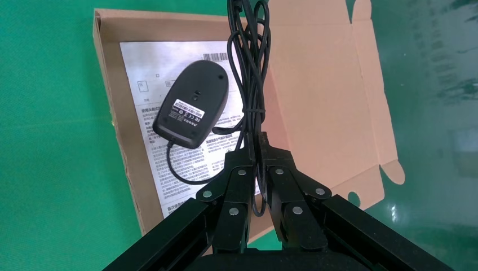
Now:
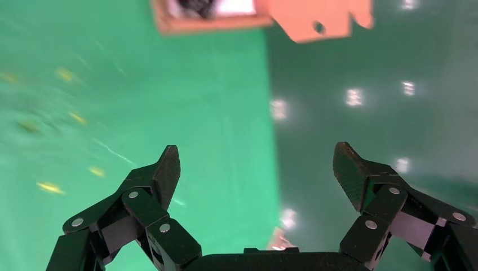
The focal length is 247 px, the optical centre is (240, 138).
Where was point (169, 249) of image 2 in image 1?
on the gripper
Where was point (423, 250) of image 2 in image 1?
on the gripper
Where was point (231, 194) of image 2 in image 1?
out of view
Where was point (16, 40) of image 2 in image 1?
out of view
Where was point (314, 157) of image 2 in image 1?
out of view
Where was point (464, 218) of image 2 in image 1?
on the gripper
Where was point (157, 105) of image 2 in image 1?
out of view
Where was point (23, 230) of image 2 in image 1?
out of view
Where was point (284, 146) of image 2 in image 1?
out of view
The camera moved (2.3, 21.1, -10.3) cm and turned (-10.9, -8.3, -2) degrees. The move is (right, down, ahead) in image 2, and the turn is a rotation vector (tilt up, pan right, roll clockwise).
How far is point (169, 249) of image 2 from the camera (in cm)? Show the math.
In image 1: it moves with the camera, so can't triangulate
Estimated depth ≈ 7.3 cm
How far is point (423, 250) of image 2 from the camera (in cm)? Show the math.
In image 1: it moves with the camera, so can't triangulate
Estimated depth ≈ 9.7 cm
